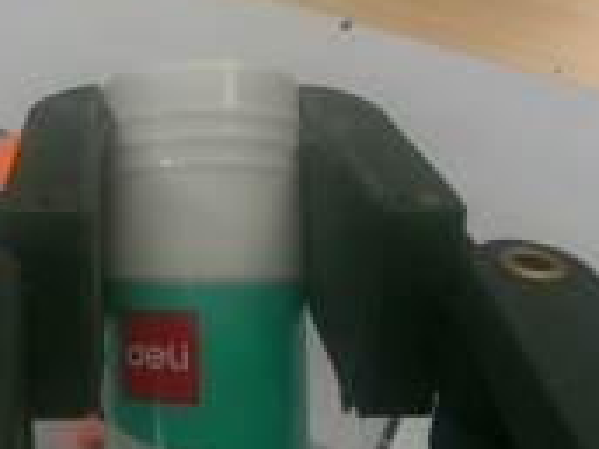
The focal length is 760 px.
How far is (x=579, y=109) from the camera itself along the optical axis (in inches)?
12.01

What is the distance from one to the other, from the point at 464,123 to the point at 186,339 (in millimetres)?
228

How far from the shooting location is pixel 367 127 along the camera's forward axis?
94mm

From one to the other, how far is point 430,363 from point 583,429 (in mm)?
26

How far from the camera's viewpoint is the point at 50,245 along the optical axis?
0.073m

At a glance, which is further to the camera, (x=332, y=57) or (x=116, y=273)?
(x=332, y=57)

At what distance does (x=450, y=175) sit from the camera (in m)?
0.286

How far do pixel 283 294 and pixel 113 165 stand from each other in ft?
0.086

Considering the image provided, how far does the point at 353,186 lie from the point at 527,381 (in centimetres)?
2.7

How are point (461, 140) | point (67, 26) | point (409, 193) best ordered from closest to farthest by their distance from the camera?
point (409, 193) < point (461, 140) < point (67, 26)

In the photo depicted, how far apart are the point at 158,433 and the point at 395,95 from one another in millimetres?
233

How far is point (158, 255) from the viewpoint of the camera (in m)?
0.090

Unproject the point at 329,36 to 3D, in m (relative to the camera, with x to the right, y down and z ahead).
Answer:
(0.012, -0.079, 0.320)

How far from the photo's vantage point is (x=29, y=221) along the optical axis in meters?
0.072

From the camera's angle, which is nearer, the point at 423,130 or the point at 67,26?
the point at 423,130

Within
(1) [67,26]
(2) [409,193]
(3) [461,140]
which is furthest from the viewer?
(1) [67,26]

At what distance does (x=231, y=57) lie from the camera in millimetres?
312

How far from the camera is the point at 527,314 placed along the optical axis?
7.2 centimetres

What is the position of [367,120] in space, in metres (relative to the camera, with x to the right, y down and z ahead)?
(0.008, -0.013, 0.097)

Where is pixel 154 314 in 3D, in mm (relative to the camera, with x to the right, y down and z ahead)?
(-17, 11, 90)

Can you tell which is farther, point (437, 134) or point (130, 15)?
point (130, 15)

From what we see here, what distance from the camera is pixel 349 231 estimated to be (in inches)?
3.34
